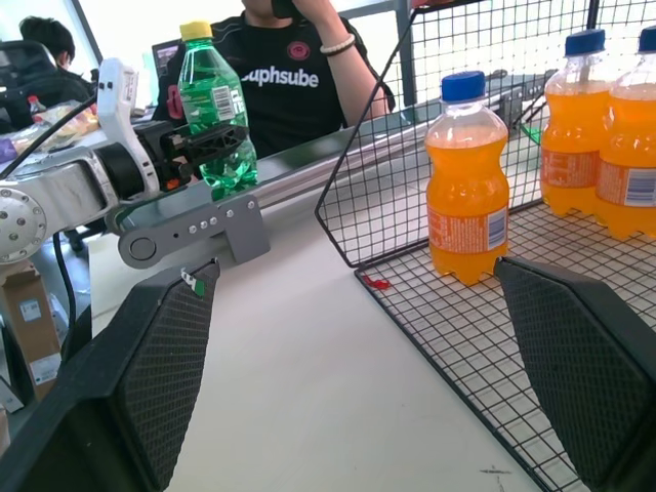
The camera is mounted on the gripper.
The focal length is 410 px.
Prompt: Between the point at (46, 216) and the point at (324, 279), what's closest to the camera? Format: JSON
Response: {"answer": "point at (46, 216)"}

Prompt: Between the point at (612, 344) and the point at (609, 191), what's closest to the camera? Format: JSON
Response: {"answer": "point at (612, 344)"}

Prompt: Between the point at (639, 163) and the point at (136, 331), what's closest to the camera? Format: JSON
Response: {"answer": "point at (136, 331)"}

